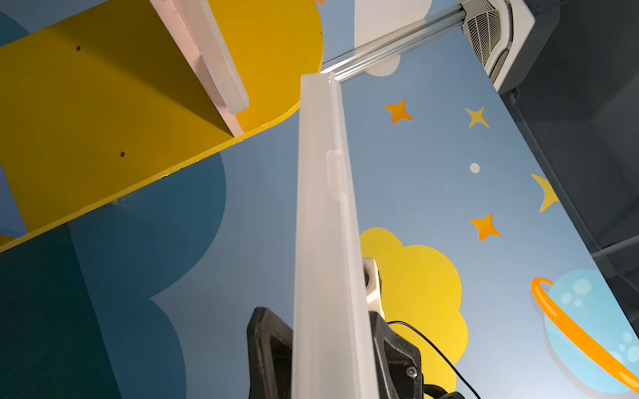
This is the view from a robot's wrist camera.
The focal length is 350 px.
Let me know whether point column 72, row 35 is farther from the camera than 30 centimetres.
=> yes
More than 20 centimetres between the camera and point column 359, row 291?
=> no
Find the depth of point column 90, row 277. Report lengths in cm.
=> 74.5
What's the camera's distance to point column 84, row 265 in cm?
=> 75.9
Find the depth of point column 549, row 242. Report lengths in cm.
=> 68.9
